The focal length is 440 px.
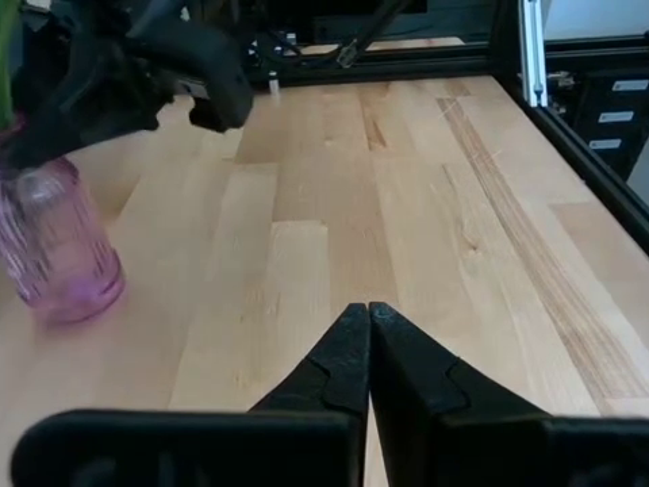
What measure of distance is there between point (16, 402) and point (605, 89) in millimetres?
740

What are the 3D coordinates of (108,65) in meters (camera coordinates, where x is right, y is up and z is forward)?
(-0.115, 0.095, 0.229)

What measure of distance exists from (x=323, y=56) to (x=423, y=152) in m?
0.260

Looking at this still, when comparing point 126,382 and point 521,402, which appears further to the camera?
point 126,382

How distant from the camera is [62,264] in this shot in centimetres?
26.1

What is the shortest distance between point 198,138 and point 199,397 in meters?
0.336

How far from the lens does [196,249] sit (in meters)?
0.350

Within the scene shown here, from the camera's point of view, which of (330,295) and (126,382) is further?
(330,295)

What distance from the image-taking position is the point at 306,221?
373 millimetres

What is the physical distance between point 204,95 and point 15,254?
0.144 metres

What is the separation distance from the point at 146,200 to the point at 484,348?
12.47 inches

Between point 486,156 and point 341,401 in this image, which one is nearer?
point 341,401

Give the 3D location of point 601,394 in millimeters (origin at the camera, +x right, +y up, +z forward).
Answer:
(152, -83, 242)

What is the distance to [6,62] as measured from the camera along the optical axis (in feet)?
0.694

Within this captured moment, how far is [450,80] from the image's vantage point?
0.606 m

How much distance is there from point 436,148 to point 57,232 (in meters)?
0.357

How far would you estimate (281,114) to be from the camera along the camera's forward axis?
544 millimetres

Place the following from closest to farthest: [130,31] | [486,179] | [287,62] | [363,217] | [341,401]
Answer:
1. [341,401]
2. [130,31]
3. [363,217]
4. [486,179]
5. [287,62]

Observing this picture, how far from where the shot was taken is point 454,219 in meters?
0.366

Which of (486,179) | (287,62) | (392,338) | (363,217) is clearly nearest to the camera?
(392,338)

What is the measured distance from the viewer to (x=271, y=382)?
256mm

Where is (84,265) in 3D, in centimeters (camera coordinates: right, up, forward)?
(-15.2, -1.4, 27.1)

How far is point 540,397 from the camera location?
9.55 inches
